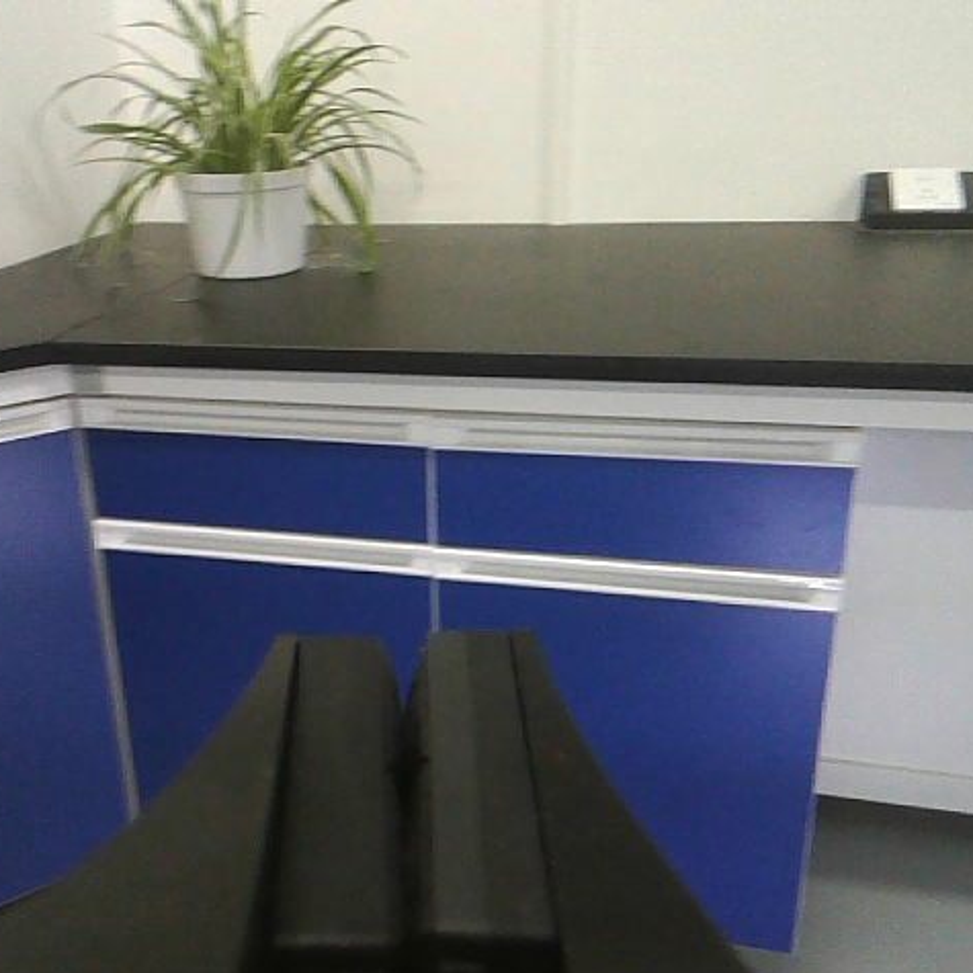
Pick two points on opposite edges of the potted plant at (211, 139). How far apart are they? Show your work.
Actual span ~ 45.8 cm
Edges: (95, 139), (402, 139)
Span in the image = 402 - 95 = 307 px
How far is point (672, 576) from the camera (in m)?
0.97
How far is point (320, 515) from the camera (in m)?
1.05
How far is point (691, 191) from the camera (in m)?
1.50
